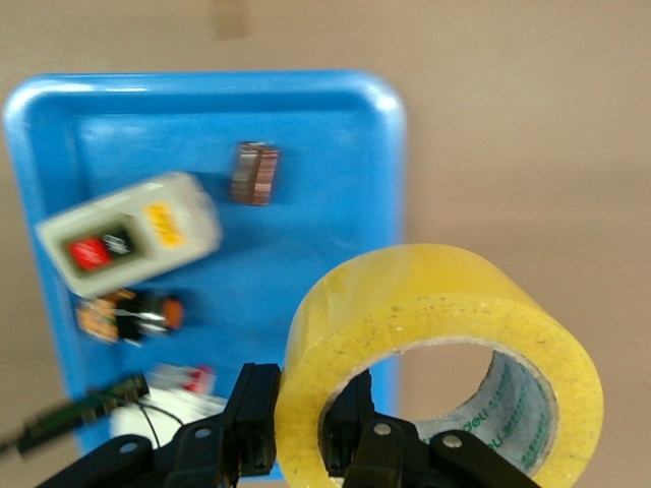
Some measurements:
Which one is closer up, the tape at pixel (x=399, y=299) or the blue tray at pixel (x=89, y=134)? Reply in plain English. For the tape at pixel (x=399, y=299) versus the blue tray at pixel (x=89, y=134), closer to the camera is the tape.
